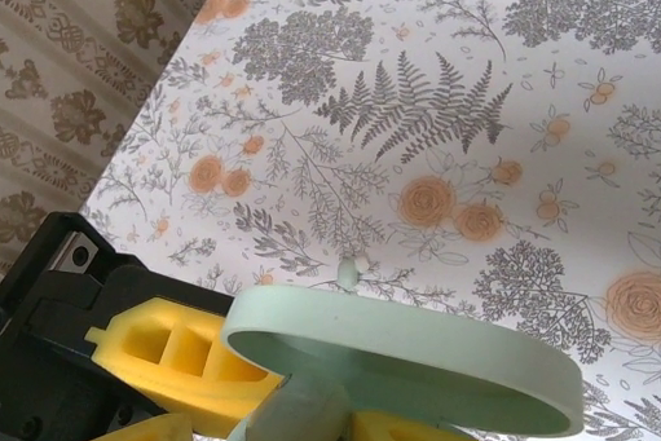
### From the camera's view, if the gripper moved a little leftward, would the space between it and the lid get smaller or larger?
larger

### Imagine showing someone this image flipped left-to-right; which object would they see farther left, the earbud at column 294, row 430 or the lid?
the lid

